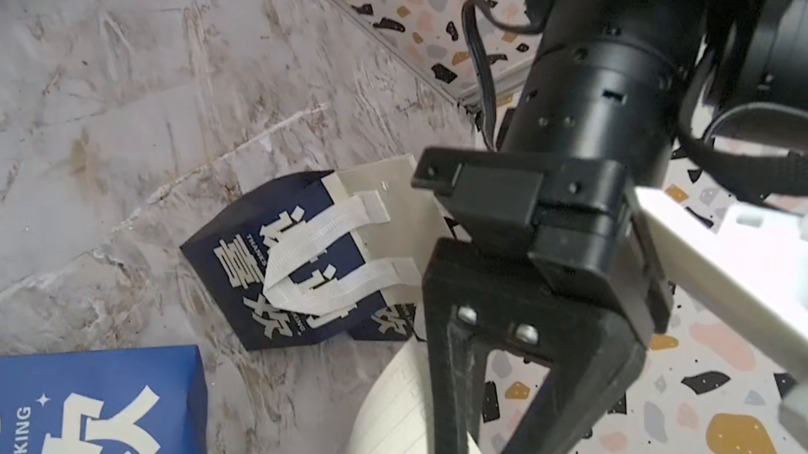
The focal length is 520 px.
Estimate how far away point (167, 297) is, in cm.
47.5
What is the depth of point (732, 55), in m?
0.193
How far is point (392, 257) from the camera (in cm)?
39.9
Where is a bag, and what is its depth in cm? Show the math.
Pixel: (308, 261)
Opposite edges: (303, 172), (331, 336)
Size in the image = √((331 − 303)² + (336 − 172)²) = 166 px
Real size ≈ 13.4 cm
Depth = focal length × real size ÷ size in the image = 520 × 13.4 ÷ 166 = 42.0 cm
